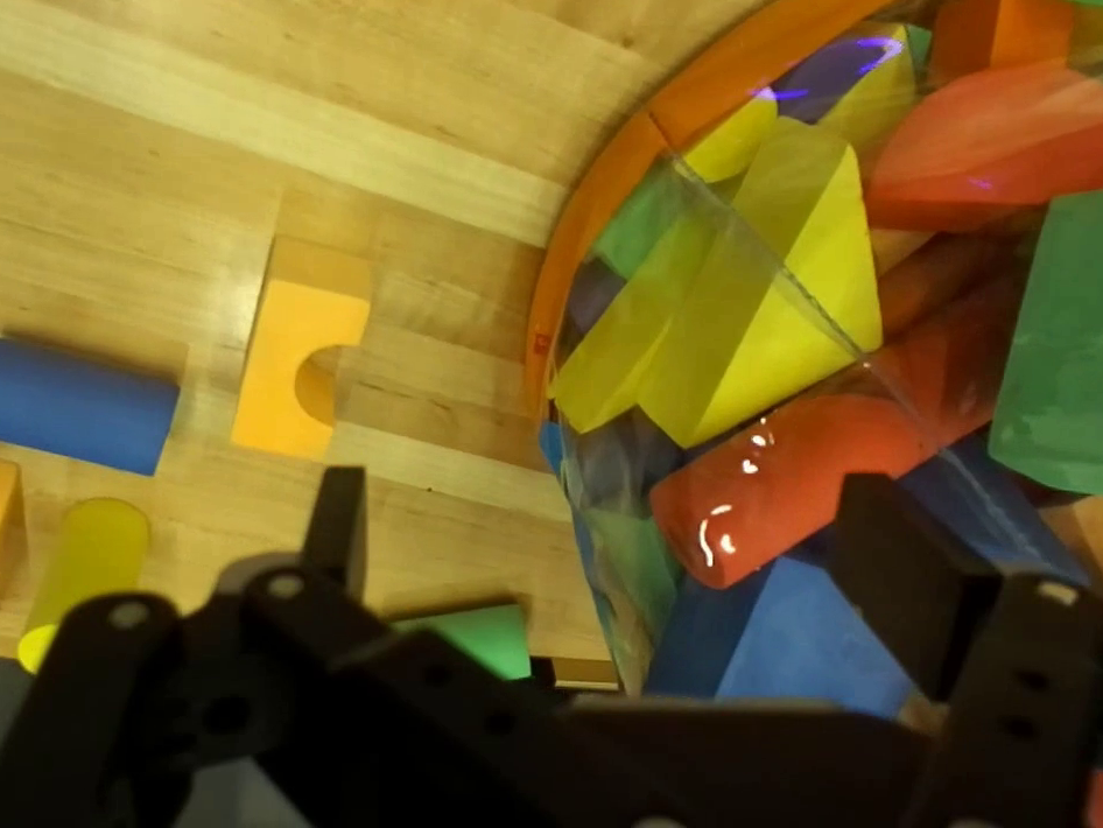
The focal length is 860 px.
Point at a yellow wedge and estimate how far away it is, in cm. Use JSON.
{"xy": [789, 290], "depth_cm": 24.1}
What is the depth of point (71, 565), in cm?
36.3
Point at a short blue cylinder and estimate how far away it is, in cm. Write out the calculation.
Position in the image: (69, 405)
Edge pixels: (55, 454), (78, 355)
Size in pixels = sqrt((78 - 55)^2 + (454 - 355)^2) = 102 px
Real size ≈ 3.9 cm
Distance from the camera = focal length * real size / size in pixels = 860 * 3.9 / 102 = 32.9 cm
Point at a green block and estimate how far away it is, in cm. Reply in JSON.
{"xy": [1090, 337], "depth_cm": 20.9}
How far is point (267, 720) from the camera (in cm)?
11.4
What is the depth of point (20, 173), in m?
0.307
